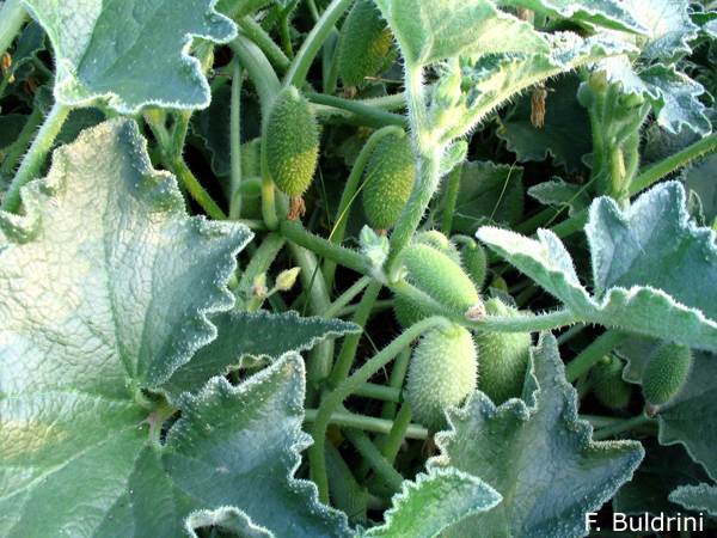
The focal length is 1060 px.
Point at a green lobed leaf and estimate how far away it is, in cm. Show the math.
Position in the image: (252, 343)
Edges: (161, 386), (360, 326)
Span in the image = √((360 − 161)² + (386 − 326)²) = 208 px
Actual span ≈ 7.1 cm
Depth = focal length × actual span ÷ span in the image = 1060 × 7.1 ÷ 208 = 36.2 cm
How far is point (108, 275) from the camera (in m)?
0.35
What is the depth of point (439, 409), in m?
0.36
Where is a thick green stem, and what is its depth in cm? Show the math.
Position in the image: (349, 387)
Edges: (311, 471), (435, 316)
Span in the image = √((435 − 311)² + (471 − 316)²) = 198 px
Actual span ≈ 7.0 cm
Depth = focal length × actual span ÷ span in the image = 1060 × 7.0 ÷ 198 = 37.5 cm
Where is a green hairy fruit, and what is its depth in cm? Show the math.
Position in the image: (292, 142)
Edges: (290, 86), (293, 195)
Span in the image = √((293 − 290)² + (195 − 86)²) = 109 px
Actual span ≈ 4.1 cm
Depth = focal length × actual span ÷ span in the image = 1060 × 4.1 ÷ 109 = 39.9 cm
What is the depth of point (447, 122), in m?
0.33
